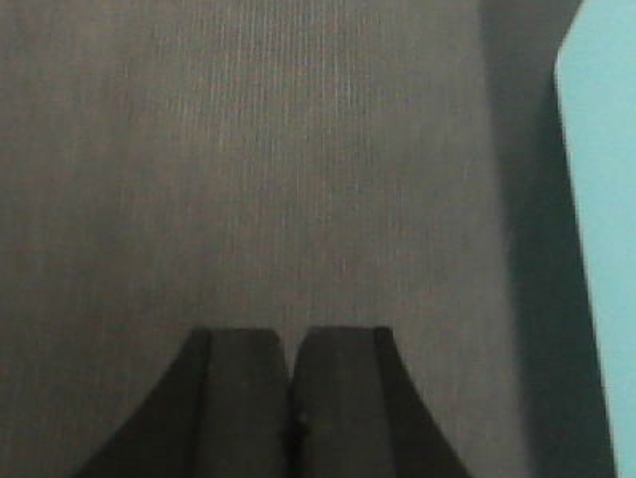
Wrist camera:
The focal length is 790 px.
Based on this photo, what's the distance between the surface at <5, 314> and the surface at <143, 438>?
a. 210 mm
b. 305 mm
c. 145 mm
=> a
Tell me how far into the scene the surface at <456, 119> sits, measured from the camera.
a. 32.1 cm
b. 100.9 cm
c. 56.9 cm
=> a
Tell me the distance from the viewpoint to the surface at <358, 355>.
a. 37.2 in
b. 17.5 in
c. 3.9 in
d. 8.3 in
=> c
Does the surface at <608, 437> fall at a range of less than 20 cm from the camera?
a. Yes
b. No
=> b
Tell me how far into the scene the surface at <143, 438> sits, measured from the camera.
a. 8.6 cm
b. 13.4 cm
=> a
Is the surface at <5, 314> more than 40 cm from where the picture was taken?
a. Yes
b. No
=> b
